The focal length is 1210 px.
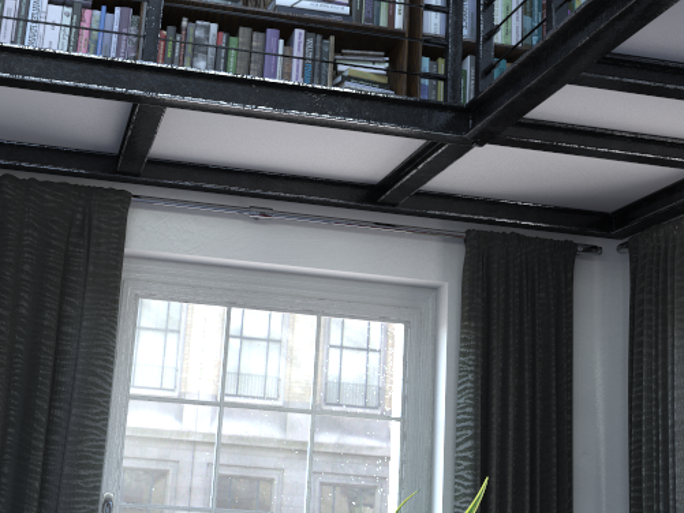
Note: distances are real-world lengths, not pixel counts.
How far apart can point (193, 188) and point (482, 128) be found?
1198mm

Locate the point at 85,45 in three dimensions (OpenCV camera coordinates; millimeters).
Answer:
(-828, -679, 3832)

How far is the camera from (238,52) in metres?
3.95

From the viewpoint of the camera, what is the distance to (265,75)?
3951mm

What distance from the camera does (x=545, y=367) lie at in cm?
419

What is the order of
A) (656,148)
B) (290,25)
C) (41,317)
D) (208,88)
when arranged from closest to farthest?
(208,88)
(656,148)
(41,317)
(290,25)

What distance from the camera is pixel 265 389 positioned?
13.7 feet

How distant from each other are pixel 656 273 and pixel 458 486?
3.12 feet

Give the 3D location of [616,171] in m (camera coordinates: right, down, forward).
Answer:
(0.87, -0.27, 3.86)

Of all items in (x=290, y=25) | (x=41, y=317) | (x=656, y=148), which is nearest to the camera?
(x=656, y=148)

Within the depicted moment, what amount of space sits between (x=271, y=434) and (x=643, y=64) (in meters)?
1.90

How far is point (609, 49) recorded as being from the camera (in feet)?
8.72

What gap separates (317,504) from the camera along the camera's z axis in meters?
4.15

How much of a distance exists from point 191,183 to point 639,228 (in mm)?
1562

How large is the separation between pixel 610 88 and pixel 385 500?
1851 mm

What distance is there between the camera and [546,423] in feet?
13.6

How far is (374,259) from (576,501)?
3.49 feet

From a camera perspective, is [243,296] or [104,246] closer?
[104,246]

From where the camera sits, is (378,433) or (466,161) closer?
(466,161)

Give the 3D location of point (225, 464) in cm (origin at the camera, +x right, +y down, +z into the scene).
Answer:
(-39, 69, 410)

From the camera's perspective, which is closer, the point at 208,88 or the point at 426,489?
the point at 208,88

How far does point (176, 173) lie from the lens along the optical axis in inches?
159

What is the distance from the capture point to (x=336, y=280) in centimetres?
430
